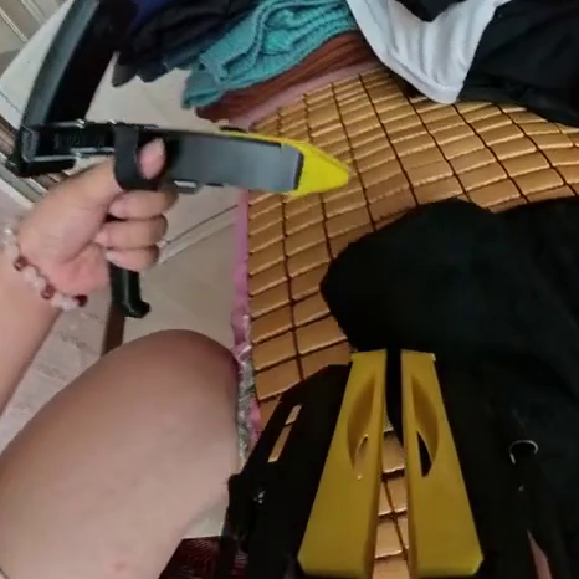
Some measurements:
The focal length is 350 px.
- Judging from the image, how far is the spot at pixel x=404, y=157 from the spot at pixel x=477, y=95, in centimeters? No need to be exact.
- My estimate is 10 cm.
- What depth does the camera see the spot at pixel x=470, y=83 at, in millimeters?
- I'd estimate 273 mm.
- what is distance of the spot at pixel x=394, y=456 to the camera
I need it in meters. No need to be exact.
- The spot at pixel x=394, y=456 sits about 0.17 m away.
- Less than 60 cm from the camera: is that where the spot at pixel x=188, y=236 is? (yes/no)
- No.
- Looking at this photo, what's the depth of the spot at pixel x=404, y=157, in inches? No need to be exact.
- The depth is 11 in.
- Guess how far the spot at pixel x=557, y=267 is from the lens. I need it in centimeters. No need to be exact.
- Roughly 17 cm.
